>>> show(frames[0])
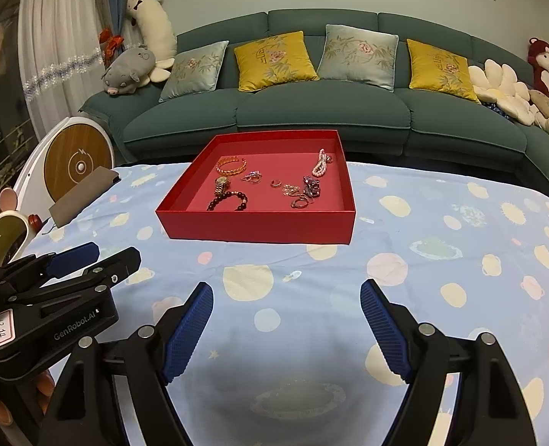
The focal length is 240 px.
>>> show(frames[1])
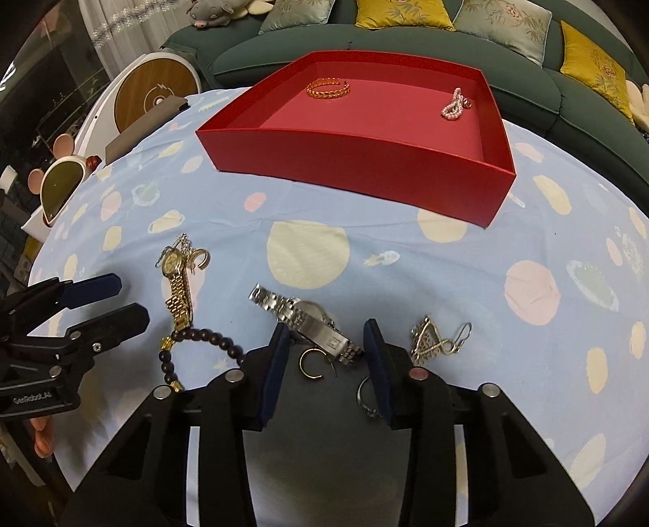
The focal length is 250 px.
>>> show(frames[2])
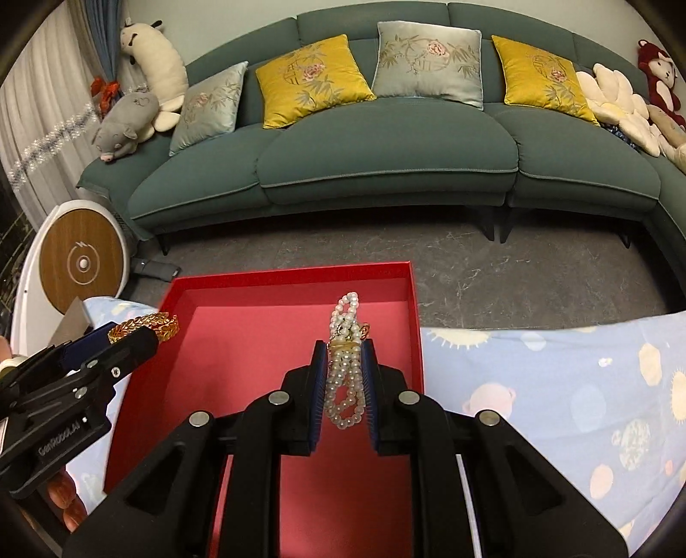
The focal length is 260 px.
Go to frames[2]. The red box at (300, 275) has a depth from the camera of 22.3 cm.
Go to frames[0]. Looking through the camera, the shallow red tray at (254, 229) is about 26.8 cm away.
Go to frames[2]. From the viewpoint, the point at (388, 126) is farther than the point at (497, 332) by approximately 41.9 cm.
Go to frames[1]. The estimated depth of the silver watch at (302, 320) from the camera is 12.1 cm.
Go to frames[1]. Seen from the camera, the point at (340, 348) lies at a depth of 11.3 cm.
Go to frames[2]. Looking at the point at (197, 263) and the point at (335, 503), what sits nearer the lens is the point at (335, 503).
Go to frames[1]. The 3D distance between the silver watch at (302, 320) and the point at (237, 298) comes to 5.0 cm.
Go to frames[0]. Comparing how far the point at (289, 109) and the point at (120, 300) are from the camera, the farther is the point at (289, 109).
